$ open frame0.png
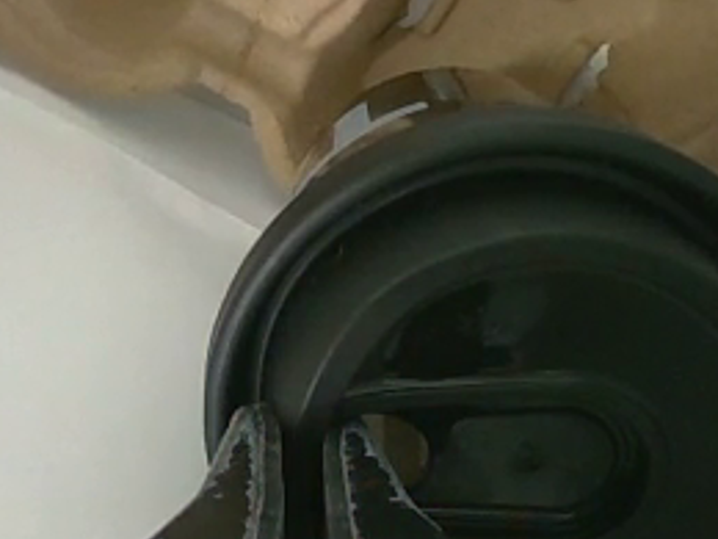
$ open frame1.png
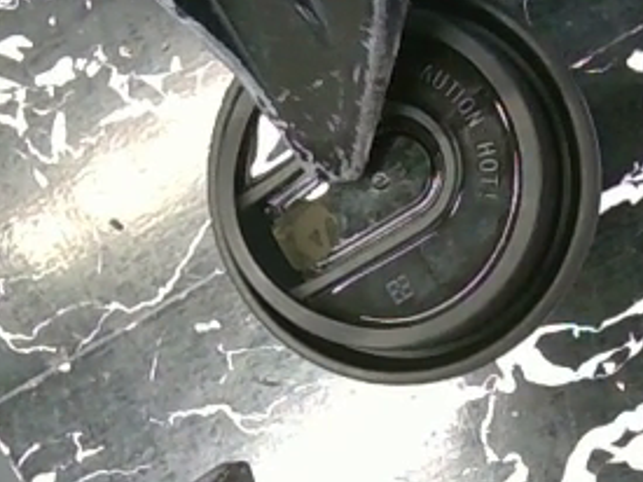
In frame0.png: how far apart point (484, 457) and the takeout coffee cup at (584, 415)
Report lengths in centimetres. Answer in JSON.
{"answer_cm": 1.5}
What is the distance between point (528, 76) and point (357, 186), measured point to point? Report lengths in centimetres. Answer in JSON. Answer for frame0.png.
{"answer_cm": 13.0}
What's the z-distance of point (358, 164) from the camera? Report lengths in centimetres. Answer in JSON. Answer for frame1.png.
{"answer_cm": 18.6}
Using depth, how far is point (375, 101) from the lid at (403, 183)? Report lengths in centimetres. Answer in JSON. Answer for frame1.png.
{"answer_cm": 2.8}
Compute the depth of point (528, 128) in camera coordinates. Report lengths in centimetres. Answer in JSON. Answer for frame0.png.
{"answer_cm": 14.1}
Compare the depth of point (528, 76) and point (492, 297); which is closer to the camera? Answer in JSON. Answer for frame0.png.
{"answer": "point (492, 297)"}
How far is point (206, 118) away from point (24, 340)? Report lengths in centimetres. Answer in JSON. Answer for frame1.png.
{"answer_cm": 10.3}
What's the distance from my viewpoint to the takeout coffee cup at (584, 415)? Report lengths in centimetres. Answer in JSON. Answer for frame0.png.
{"answer_cm": 14.9}
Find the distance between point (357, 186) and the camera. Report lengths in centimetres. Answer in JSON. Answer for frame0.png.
{"answer_cm": 14.1}
